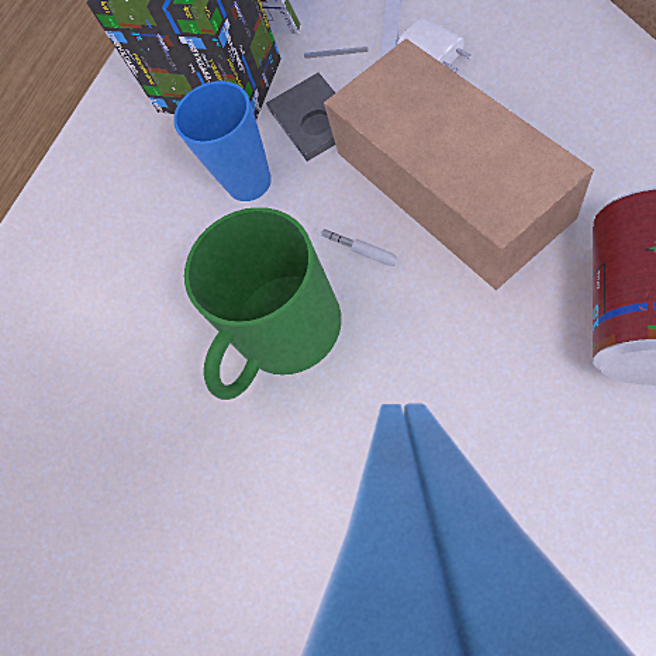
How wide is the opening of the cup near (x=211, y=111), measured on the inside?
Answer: 0.054 m.
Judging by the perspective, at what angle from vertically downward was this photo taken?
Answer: 26 degrees.
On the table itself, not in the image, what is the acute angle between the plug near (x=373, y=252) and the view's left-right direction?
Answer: 30 degrees.
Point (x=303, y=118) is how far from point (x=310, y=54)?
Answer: 0.080 m.
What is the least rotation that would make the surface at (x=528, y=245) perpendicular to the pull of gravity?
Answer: 90 degrees.
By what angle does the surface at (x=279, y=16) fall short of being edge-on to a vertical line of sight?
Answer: 15 degrees.
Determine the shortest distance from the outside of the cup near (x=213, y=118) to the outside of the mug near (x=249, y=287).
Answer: 0.072 m.
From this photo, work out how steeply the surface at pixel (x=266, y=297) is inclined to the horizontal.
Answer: 0 degrees.
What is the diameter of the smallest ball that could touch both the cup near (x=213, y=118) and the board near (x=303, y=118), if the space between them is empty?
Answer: 0.031 m.
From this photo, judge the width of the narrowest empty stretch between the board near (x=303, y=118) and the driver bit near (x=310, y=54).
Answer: 0.027 m.
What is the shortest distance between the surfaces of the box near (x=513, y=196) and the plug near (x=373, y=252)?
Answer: 0.034 m.
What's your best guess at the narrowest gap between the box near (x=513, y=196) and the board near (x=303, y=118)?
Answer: 0.005 m.
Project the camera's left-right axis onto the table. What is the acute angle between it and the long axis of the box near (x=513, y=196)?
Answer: 51 degrees.
